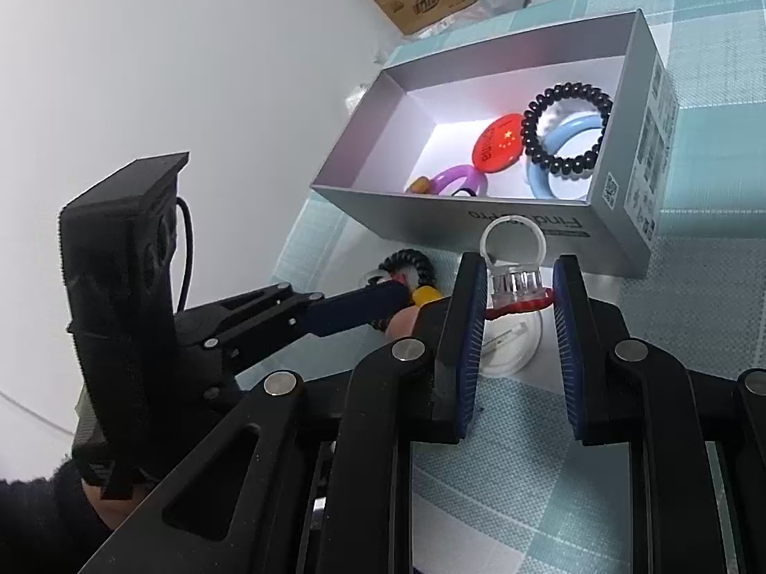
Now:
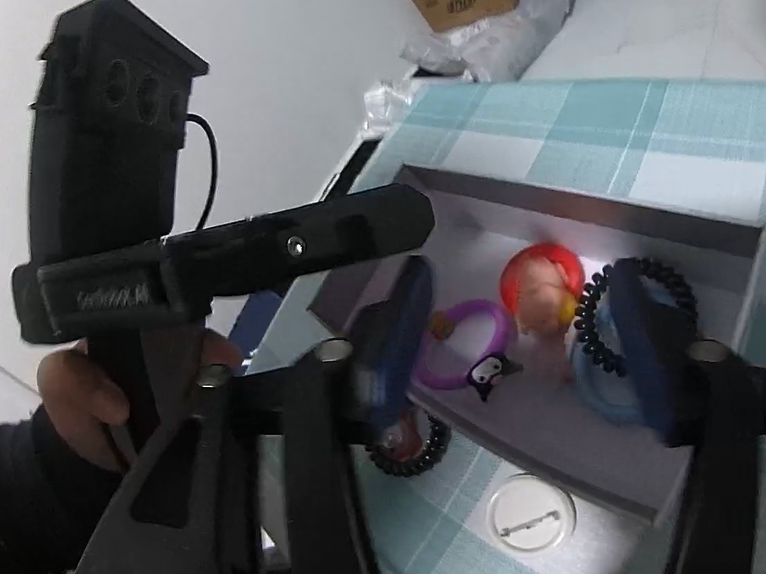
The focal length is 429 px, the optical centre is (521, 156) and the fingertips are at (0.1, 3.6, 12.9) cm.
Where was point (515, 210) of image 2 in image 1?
[469, 81]
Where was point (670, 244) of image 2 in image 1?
[584, 62]
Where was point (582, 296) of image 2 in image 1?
[524, 121]
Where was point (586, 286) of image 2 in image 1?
[525, 112]
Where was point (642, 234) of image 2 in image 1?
[561, 60]
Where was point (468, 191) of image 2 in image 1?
[433, 79]
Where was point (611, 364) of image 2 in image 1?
[555, 166]
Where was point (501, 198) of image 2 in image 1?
[457, 74]
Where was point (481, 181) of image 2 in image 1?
[442, 61]
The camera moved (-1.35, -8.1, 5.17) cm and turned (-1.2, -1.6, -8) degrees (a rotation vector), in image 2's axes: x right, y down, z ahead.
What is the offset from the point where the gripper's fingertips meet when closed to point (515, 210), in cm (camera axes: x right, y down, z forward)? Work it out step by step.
Same point in image 1: (469, 81)
Lens distortion: small
Without the rotation = (469, 81) rotated by (1.2, 1.6, 8) degrees = (492, 66)
Shift in y = 66 - 210 = -144 px
Pixels from centre = 66 - 156 = -90 px
Depth = (focal length * move down - pixels from centre * move ahead) / shift = (429 * (-8.1) - (-90) * 5.17) / (-144) = (-3474.9 - (-465.3)) / (-144) = -3009.6 / (-144) = 20.9 cm
Right of the camera = (x - centre x) * depth / focal length = (515 - 521) * 20.9 / 429 = -0.3 cm
Down from the camera = (y - centre y) * depth / focal length = (210 - 156) * 20.9 / 429 = 2.6 cm
Offset = (right, down, depth) - fingertips = (-0.3, 2.6, 20.9) - (0.1, 3.6, 12.9) = (-0.4, -1.0, 8.0) cm
Would closing now pinch that exact spot? no
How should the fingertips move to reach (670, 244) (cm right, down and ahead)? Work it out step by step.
Same point in image 1: (584, 62)
Lens distortion: small
Without the rotation = (584, 62) rotated by (1.2, 1.6, 8) degrees = (610, 63)
Shift in y = 63 - 244 = -181 px
Pixels from centre = 63 - 156 = -93 px
Depth = (focal length * move down - pixels from centre * move ahead) / shift = (429 * (-8.1) - (-93) * 5.17) / (-181) = (-3474.9 - (-480.81)) / (-181) = -2994.09 / (-181) = 16.5 cm
Right of the camera: about 6.1 cm
Down from the camera: about 3.6 cm
Offset = (right, down, depth) - fingertips = (6.1, 3.6, 16.5) - (0.1, 3.6, 12.9) = (6.0, 0.0, 3.6) cm
Would closing now pinch that exact spot? no
